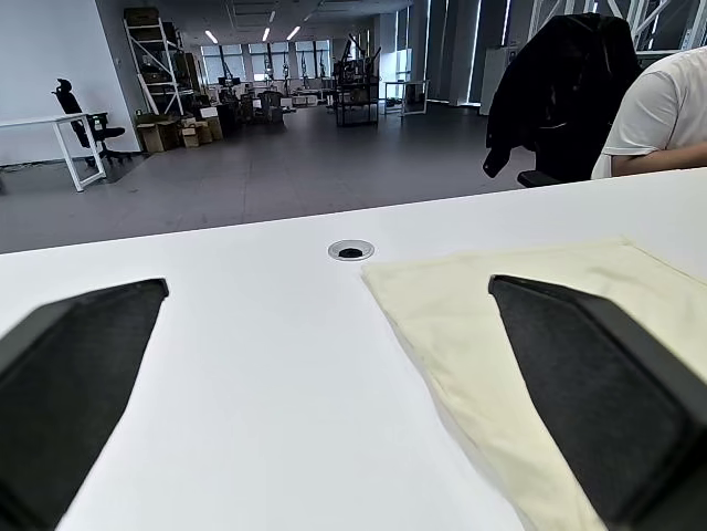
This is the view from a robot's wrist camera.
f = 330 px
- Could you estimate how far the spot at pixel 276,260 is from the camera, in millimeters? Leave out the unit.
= 457
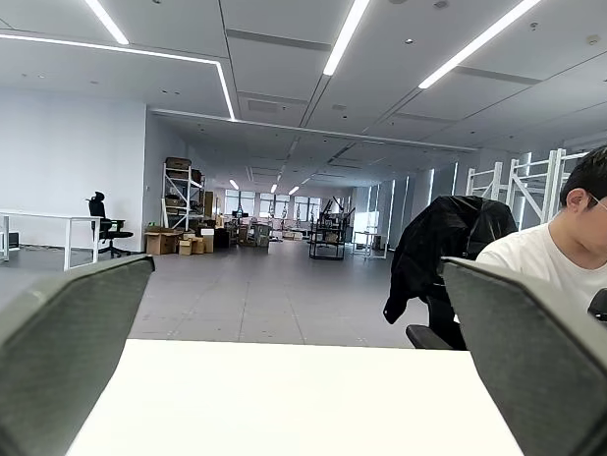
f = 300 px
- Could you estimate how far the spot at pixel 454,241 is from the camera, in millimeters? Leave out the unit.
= 1130
